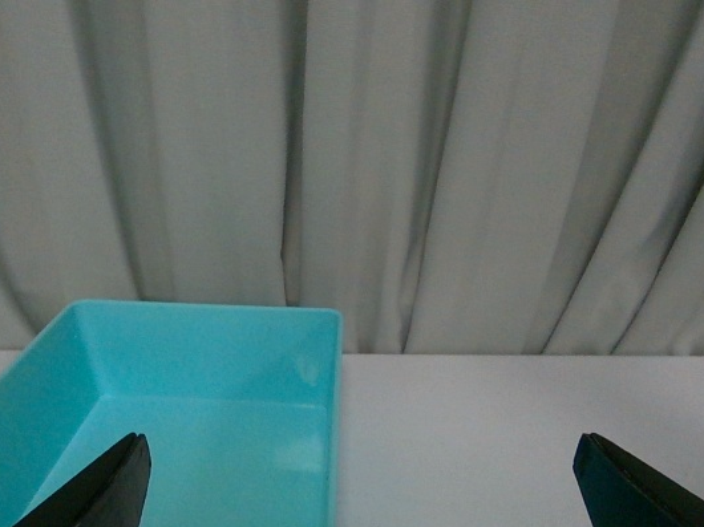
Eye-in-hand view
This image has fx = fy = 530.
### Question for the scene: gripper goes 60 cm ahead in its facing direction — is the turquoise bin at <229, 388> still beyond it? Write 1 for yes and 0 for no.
0

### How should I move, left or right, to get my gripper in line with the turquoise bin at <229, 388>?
left

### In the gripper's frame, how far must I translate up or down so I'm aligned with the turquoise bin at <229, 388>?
down: 22.8 cm

